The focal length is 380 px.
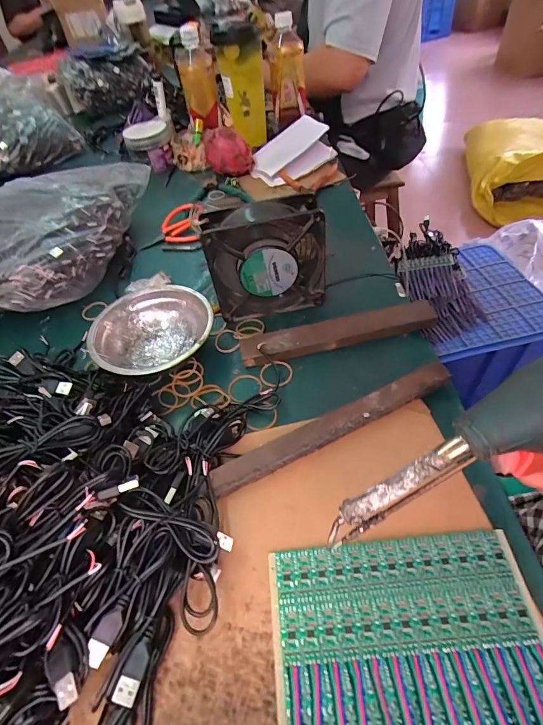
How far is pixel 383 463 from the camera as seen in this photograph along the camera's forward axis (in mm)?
308

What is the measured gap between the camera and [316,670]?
0.230m

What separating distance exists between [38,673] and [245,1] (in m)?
2.400

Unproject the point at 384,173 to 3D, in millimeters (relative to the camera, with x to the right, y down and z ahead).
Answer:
(330, -549, 1105)

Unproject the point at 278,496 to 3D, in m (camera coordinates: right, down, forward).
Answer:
(0.005, 0.105, 0.299)

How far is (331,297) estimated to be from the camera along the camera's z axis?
0.441 meters

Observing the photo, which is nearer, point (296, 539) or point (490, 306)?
point (296, 539)

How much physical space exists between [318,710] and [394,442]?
18.4cm

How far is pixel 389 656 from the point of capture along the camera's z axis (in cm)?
23.1

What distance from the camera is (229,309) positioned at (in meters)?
0.432

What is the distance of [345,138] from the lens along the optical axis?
1014 millimetres

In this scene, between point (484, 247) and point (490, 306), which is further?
point (484, 247)

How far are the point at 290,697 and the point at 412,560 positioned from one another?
0.365 ft

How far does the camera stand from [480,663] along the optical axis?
0.737 ft

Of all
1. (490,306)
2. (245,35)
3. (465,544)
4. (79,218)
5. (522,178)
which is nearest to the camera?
(465,544)

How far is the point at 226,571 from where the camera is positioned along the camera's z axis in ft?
0.892

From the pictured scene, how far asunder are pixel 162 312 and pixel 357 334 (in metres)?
0.222

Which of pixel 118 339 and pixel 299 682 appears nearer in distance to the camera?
pixel 299 682

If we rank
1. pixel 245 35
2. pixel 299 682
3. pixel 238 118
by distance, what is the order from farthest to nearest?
pixel 238 118 → pixel 245 35 → pixel 299 682

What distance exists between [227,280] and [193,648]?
341 millimetres

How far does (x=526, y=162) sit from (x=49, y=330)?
1.966 m

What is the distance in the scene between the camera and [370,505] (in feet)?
0.735

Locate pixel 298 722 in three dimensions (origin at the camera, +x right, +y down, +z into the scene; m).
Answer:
(0.015, 0.205, 0.217)
